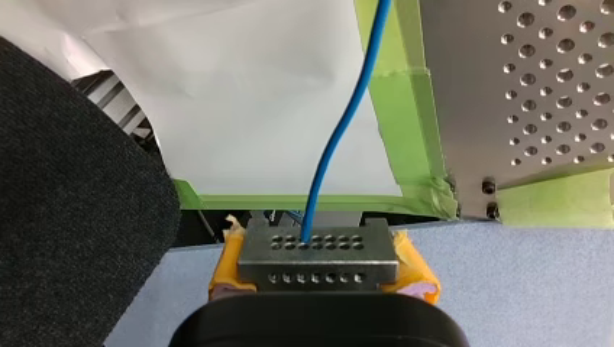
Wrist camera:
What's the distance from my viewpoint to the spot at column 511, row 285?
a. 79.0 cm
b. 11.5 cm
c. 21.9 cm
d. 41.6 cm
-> d
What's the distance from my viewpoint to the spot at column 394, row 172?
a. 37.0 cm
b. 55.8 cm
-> a
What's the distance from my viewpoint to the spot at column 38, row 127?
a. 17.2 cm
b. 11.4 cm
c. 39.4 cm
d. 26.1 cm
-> c
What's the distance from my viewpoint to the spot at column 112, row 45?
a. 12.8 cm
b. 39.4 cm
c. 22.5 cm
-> b
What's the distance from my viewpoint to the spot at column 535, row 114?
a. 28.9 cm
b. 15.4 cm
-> a
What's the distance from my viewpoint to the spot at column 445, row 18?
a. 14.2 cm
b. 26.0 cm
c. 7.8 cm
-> b
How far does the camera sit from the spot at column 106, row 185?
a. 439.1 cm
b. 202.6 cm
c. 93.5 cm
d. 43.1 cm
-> d
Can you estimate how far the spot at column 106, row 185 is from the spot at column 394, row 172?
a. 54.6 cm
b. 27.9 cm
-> b
